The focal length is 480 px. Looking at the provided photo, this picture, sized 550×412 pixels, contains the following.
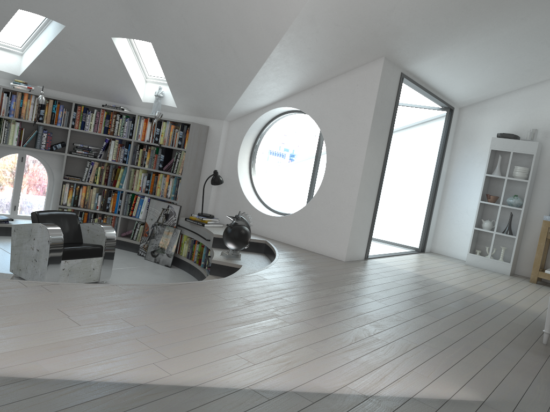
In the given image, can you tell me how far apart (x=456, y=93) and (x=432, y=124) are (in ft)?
74.5

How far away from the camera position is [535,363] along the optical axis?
3.19 m

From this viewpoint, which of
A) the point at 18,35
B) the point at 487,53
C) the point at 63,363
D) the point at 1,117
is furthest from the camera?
the point at 18,35

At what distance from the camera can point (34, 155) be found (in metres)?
7.16

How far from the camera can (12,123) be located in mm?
6562

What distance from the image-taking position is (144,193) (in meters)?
7.09

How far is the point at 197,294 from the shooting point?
3359 mm

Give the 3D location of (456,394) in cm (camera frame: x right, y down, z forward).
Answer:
(94, 105, 247)

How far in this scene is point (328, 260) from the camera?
18.2 feet

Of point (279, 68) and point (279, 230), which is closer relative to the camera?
point (279, 68)

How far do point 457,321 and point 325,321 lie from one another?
1.32 m

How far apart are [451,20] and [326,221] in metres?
2.62

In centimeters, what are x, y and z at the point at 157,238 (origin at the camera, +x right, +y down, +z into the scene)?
(-169, 67, 681)

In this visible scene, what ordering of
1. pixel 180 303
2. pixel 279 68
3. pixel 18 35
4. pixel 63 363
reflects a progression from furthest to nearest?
pixel 18 35
pixel 279 68
pixel 180 303
pixel 63 363

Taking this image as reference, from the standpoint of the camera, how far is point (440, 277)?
19.1 ft

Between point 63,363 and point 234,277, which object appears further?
point 234,277

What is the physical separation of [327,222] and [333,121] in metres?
1.26

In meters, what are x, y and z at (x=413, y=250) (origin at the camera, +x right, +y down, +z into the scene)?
(2.26, 0.97, 7.79)

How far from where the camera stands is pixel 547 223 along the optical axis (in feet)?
21.8

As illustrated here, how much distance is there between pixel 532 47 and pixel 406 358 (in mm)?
4782

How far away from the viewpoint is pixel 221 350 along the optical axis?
2.48m

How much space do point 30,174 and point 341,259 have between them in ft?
99.1

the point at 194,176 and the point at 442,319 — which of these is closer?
the point at 442,319
